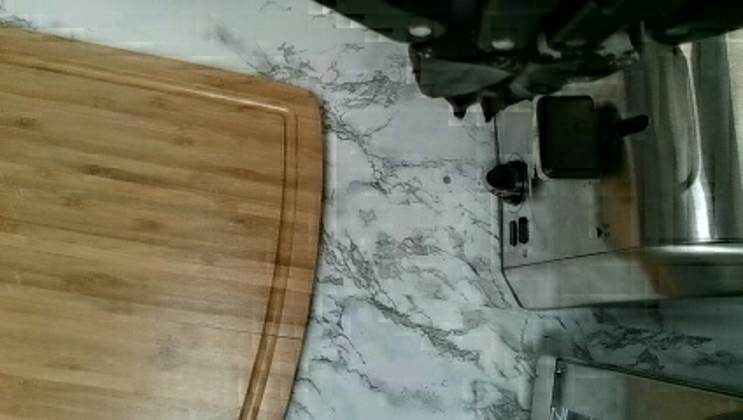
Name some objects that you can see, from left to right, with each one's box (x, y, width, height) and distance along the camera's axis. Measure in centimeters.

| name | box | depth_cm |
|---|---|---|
| wooden cutting board | [0, 28, 322, 392] | 34.4 |
| silver metal appliance | [496, 32, 247, 276] | 23.0 |
| silver metal appliance | [531, 357, 212, 63] | 31.2 |

